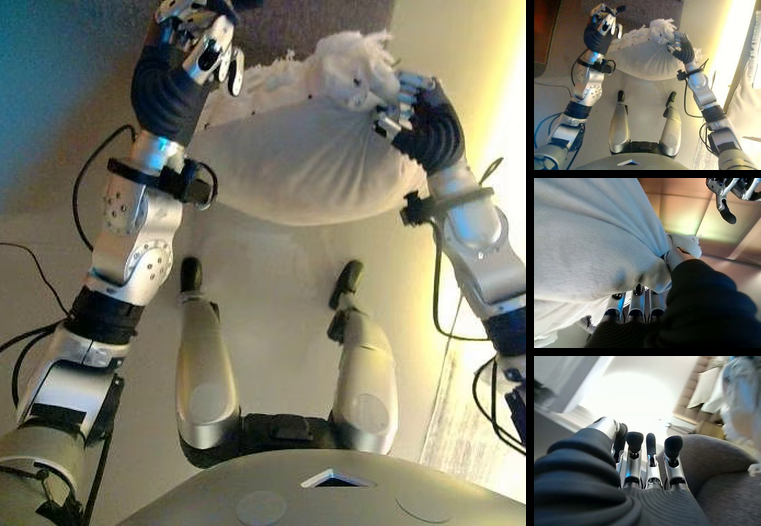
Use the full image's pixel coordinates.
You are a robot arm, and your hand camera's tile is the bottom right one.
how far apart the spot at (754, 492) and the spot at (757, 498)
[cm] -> 2.2 centimetres
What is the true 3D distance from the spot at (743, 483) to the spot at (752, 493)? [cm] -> 5.3 centimetres
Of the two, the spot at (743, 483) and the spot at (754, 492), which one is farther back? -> the spot at (743, 483)
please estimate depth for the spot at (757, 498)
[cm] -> 28.7 centimetres
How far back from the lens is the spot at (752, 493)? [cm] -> 31.0 centimetres
